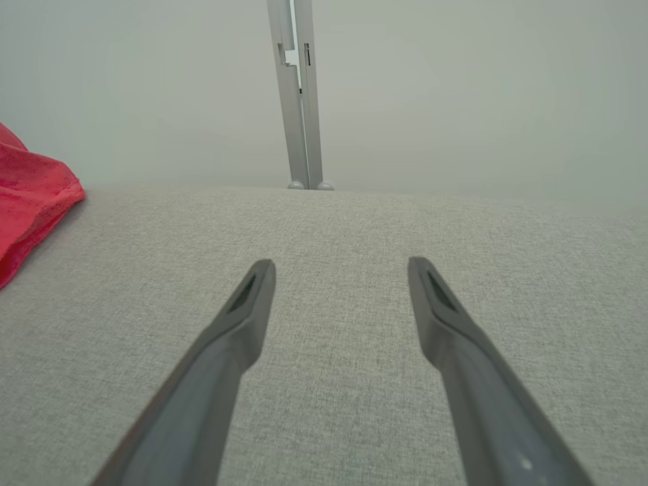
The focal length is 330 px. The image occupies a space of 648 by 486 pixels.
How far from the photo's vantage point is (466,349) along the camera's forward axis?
0.07 metres

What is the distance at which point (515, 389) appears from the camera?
0.205 feet

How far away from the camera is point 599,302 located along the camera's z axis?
0.22 meters

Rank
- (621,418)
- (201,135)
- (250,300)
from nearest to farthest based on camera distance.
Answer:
(250,300) → (621,418) → (201,135)

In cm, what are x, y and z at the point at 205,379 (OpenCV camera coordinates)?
(-2.4, 2.8, 6.7)

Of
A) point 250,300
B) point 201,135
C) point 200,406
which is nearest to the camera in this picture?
point 200,406

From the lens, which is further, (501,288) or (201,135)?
(201,135)

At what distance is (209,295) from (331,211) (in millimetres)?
155

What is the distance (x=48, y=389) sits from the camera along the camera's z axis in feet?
0.62

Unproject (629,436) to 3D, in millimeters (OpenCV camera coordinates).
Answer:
(146, 93, 151)

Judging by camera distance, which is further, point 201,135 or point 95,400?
point 201,135

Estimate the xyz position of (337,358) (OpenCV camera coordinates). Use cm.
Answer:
(0.8, 6.7, 19.5)

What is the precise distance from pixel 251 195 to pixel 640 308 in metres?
0.37

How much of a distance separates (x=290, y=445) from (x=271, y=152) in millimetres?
625

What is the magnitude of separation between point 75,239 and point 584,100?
0.73 metres

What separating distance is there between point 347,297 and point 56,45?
857 millimetres

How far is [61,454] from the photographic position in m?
0.16

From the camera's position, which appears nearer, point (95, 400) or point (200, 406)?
point (200, 406)

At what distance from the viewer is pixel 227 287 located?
0.25 meters

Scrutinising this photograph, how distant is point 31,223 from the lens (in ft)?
0.98

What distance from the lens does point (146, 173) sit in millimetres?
809

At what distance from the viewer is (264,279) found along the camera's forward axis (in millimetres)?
98

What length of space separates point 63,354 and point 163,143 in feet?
2.13
